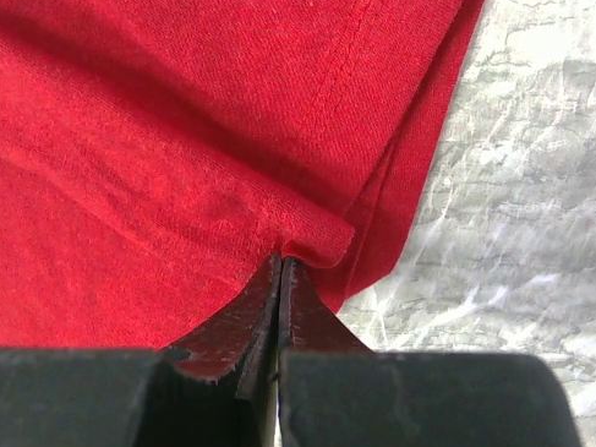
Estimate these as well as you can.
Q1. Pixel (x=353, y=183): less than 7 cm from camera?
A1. no

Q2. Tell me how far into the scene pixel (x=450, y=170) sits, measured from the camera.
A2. 14 cm

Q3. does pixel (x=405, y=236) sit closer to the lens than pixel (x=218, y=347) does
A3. no

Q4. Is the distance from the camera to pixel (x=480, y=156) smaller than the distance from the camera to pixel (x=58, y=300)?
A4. yes

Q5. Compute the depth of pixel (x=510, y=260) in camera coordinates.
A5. 15 cm

